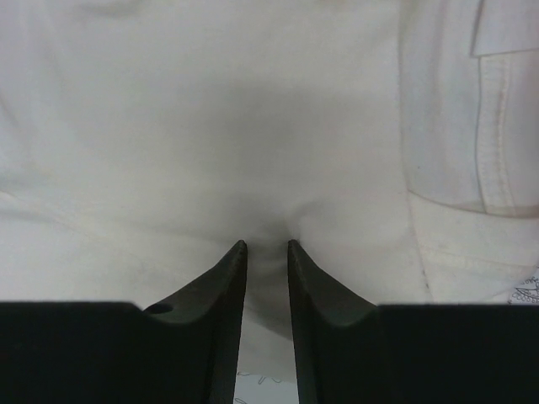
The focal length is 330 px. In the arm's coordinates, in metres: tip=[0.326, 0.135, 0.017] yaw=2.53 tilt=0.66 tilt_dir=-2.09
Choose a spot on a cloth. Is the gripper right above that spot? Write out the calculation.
Cloth: at (364, 130)
Going straight down, the gripper lands at: (267, 243)
Offset right in the image ≈ 0.041 m
Offset up in the image ≈ 0.052 m
Image right, in the arm's axes = (cos(yaw), sin(yaw)) = (cos(2.53), sin(2.53)) = (-0.819, 0.574)
Image up, in the arm's axes = (-sin(yaw), cos(yaw)) = (-0.574, -0.819)
Move = offset right × image right + offset up × image up = 0.041 × (-0.819, 0.574) + 0.052 × (-0.574, -0.819) = (-0.063, -0.019) m
New position = tip + move = (0.326, 0.135) + (-0.063, -0.019) = (0.263, 0.116) m
Distance to move = √((-0.063)² + (-0.019)²) = 0.066 m
Lined up (within 0.02 m)? 0.066 ≥ 0.02, so no
